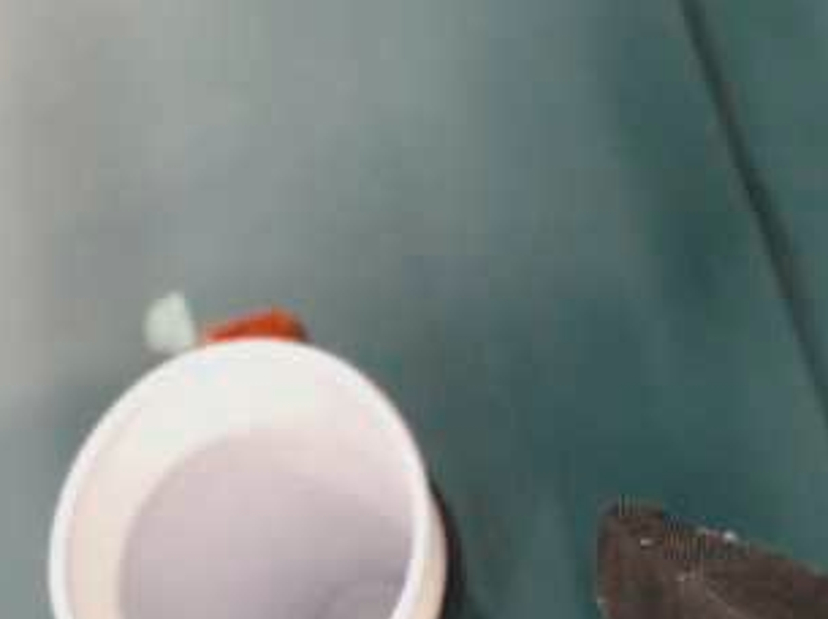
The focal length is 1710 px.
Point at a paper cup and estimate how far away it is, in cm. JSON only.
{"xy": [251, 533], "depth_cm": 37.6}
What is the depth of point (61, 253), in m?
0.453
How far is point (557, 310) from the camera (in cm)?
43.1
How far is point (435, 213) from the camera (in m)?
0.445
